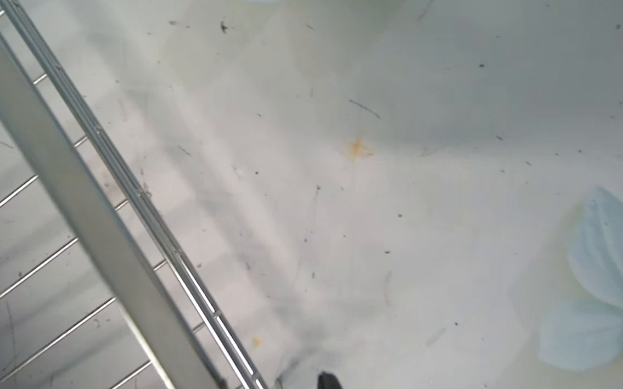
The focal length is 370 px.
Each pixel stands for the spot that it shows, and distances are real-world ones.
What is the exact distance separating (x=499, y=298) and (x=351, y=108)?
0.113 m

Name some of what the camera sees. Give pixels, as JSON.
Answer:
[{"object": "silver wire dish rack", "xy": [59, 159]}]

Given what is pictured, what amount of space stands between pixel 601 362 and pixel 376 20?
7.49 inches

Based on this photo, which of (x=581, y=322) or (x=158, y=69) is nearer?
(x=158, y=69)

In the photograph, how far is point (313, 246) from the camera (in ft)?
0.605

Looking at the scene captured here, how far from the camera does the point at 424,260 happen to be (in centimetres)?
19.0

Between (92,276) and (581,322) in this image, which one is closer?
(92,276)

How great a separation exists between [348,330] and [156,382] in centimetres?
10.0

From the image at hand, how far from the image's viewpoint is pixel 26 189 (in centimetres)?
17.0

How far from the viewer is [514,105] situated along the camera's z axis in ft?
0.620

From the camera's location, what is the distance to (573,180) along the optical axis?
0.636 ft

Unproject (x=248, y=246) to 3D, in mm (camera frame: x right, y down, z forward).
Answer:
(-32, 24, 182)

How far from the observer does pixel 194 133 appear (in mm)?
176

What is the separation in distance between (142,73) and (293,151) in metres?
0.082

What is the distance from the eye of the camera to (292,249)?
0.184 m

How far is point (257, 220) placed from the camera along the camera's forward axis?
7.13 inches

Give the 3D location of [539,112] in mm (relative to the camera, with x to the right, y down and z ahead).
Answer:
(107, -37, 190)
